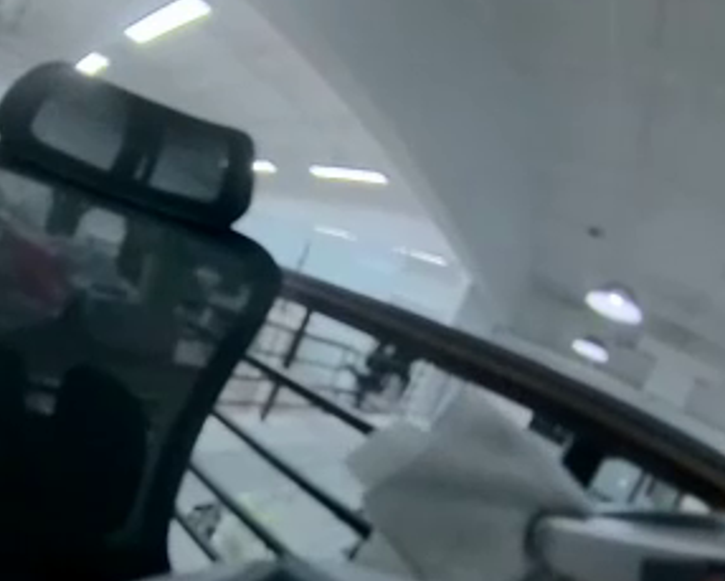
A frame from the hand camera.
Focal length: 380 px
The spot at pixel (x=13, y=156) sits 1.2 feet from the camera.
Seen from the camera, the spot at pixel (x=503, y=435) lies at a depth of 0.5 feet.
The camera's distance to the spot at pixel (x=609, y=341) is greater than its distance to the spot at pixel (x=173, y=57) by 6.5 feet.
